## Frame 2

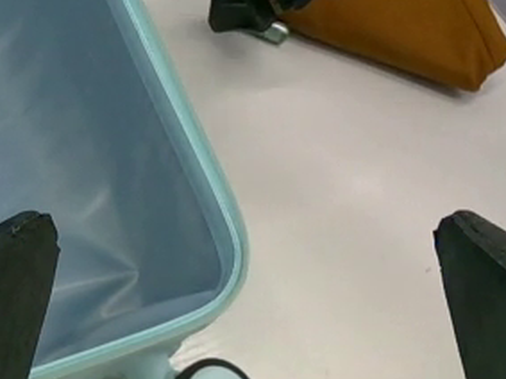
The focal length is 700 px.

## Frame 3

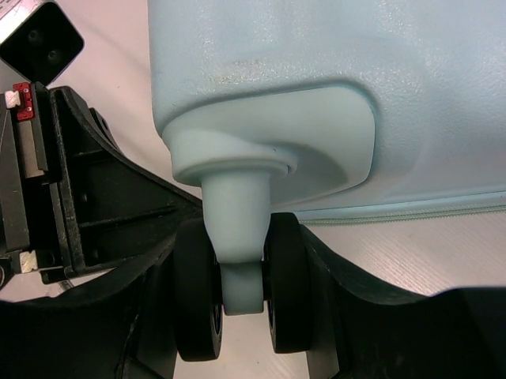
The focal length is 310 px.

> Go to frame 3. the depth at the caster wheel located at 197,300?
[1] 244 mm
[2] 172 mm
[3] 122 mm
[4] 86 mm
[4] 86 mm
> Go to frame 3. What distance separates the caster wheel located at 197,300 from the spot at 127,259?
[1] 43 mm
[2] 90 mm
[2] 90 mm
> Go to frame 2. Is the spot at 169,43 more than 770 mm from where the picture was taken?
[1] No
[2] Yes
[1] No
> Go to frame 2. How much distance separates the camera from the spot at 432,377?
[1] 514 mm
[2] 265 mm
[1] 514 mm
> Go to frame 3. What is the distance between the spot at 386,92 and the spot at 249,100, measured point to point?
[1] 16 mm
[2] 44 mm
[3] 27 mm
[2] 44 mm
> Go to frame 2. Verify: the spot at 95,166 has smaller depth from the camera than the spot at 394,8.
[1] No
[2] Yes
[2] Yes
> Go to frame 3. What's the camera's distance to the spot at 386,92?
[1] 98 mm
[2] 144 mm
[1] 98 mm
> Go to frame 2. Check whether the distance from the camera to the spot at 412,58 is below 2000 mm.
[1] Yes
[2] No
[1] Yes
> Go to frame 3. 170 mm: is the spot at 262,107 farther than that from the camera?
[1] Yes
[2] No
[2] No
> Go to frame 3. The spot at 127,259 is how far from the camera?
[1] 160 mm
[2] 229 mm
[1] 160 mm
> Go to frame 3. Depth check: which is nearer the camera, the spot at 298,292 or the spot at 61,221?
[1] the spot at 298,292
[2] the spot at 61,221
[1] the spot at 298,292
